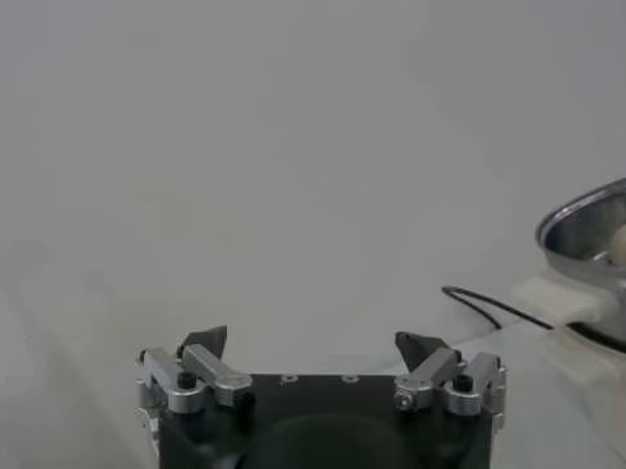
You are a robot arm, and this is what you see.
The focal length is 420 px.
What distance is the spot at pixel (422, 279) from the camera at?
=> Maybe 689 millimetres.
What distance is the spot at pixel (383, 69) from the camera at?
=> Maybe 621 millimetres.
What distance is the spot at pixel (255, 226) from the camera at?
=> Maybe 657 millimetres.
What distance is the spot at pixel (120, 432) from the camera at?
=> Maybe 723 millimetres.
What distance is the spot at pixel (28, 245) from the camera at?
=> Maybe 648 millimetres.
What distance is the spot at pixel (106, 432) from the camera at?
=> Maybe 723 millimetres.
